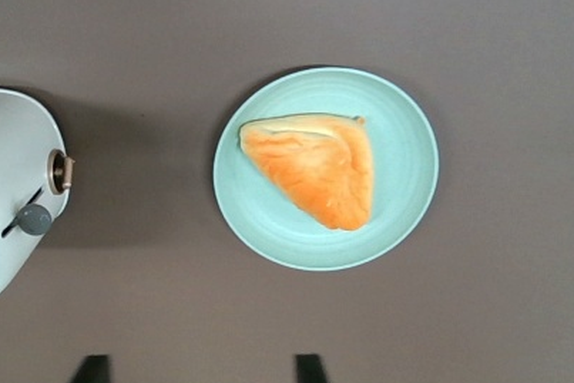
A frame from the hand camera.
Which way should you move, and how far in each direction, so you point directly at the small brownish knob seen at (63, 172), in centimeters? left: 14.8 centimeters and up: 1.6 centimeters
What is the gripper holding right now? Nothing, it's empty.
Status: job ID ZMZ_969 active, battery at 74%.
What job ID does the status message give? ZMZ_969
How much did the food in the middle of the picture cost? Can't tell from the photo.
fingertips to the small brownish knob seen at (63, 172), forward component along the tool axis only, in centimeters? 33.0 centimeters
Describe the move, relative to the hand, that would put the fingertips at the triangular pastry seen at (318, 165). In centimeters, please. right: 7.4 centimeters, up: 2.3 centimeters and forward: 31.7 centimeters
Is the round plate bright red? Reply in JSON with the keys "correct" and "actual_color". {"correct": false, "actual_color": "light turquoise"}
